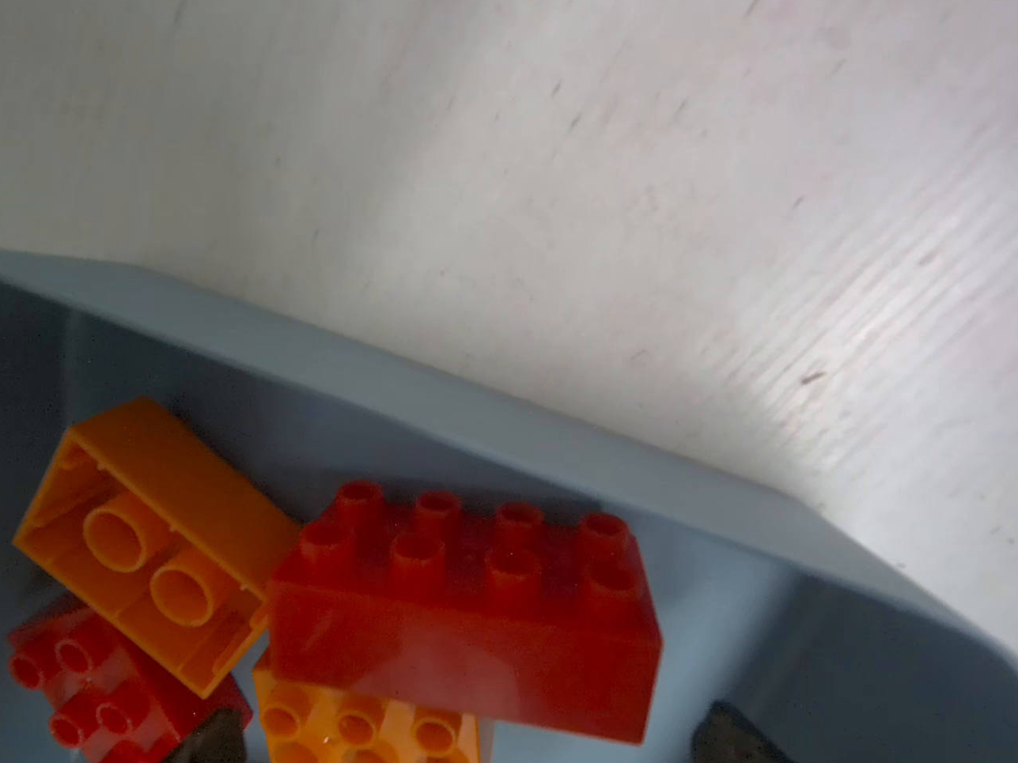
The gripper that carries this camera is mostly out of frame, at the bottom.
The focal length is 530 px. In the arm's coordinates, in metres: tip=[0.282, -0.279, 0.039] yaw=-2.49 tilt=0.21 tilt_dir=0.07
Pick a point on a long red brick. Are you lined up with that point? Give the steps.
Long red brick: pixel (465, 621)
Spot straight below the gripper: (475, 730)
Gap right in the image ≈ -0.002 m
Gap up in the image ≈ 0.022 m
Image right, in the arm's axes = (cos(yaw), sin(yaw)) = (cos(-2.49), sin(-2.49)) = (-0.795, -0.606)
Image up, in the arm's axes = (-sin(yaw), cos(yaw)) = (0.606, -0.795)
Move = gap right × image right + gap up × image up = -0.002 × (-0.795, -0.606) + 0.022 × (0.606, -0.795) = (0.015, -0.016) m
New position = tip + move = (0.282, -0.279) + (0.015, -0.016) = (0.297, -0.295) m
Length of the move = √(0.015² + (-0.016)²) = 0.022 m
Lined up (within 0.02 m)? 0.022 ≥ 0.02, so no
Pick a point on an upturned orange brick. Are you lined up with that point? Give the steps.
Upturned orange brick: pixel (153, 538)
Spot straight below the gripper: (475, 730)
Gap right in the image ≈ -0.064 m
Gap up in the image ≈ 0.027 m
Image right, in the arm's axes = (cos(yaw), sin(yaw)) = (cos(-2.49), sin(-2.49)) = (-0.795, -0.606)
Image up, in the arm's axes = (-sin(yaw), cos(yaw)) = (0.606, -0.795)
Move = gap right × image right + gap up × image up = -0.064 × (-0.795, -0.606) + 0.027 × (0.606, -0.795) = (0.067, 0.017) m
New position = tip + move = (0.282, -0.279) + (0.067, 0.017) = (0.349, -0.262) m
Length of the move = √(0.067² + 0.017²) = 0.069 m
Lined up (within 0.02 m)? 0.069 ≥ 0.02, so no
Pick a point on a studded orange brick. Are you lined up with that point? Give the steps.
Studded orange brick: pixel (374, 751)
Spot straight below the gripper: (475, 730)
Gap right in the image ≈ -0.023 m
Gap up in the image ≈ -0.019 m
Image right, in the arm's axes = (cos(yaw), sin(yaw)) = (cos(-2.49), sin(-2.49)) = (-0.795, -0.606)
Image up, in the arm's axes = (-sin(yaw), cos(yaw)) = (0.606, -0.795)
Move = gap right × image right + gap up × image up = -0.023 × (-0.795, -0.606) + (-0.019) × (0.606, -0.795) = (0.007, 0.029) m
New position = tip + move = (0.282, -0.279) + (0.007, 0.029) = (0.289, -0.250) m
Length of the move = √(0.007² + 0.029²) = 0.030 m
Lined up (within 0.02 m)? 0.030 ≥ 0.02, so no
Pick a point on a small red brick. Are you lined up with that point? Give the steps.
Small red brick: pixel (93, 696)
Spot straight below the gripper: (475, 730)
Gap right in the image ≈ -0.092 m
Gap up in the image ≈ -0.017 m, after correcting for the viewing angle (in raw pixels, the point is above the landing spot)
Image right, in the arm's axes = (cos(yaw), sin(yaw)) = (cos(-2.49), sin(-2.49)) = (-0.795, -0.606)
Image up, in the arm's axes = (-sin(yaw), cos(yaw)) = (0.606, -0.795)
Move = gap right × image right + gap up × image up = -0.092 × (-0.795, -0.606) + (-0.017) × (0.606, -0.795) = (0.063, 0.069) m
New position = tip + move = (0.282, -0.279) + (0.063, 0.069) = (0.345, -0.210) m
Length of the move = √(0.063² + 0.069²) = 0.093 m
Lined up (within 0.02 m)? 0.093 ≥ 0.02, so no
